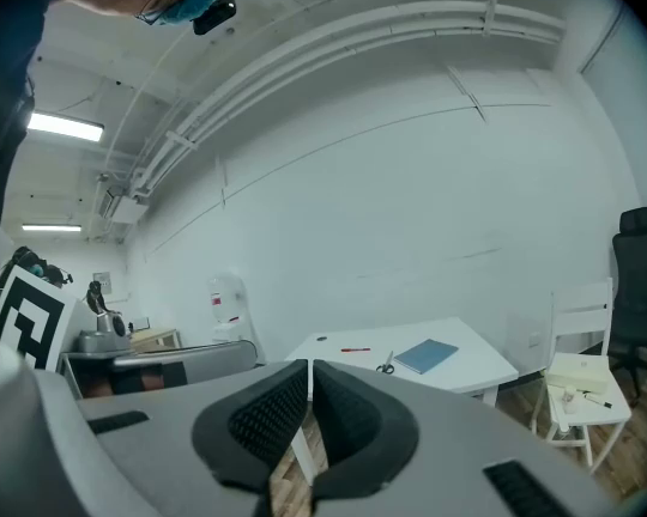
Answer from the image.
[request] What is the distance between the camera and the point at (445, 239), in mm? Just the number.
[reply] 1093
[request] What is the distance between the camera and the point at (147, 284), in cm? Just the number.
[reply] 271.4
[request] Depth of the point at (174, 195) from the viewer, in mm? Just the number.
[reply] 2252
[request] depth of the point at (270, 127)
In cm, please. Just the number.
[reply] 159.3
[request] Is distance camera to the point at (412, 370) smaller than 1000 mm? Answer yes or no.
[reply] yes
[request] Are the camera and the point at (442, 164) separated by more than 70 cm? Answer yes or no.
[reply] yes
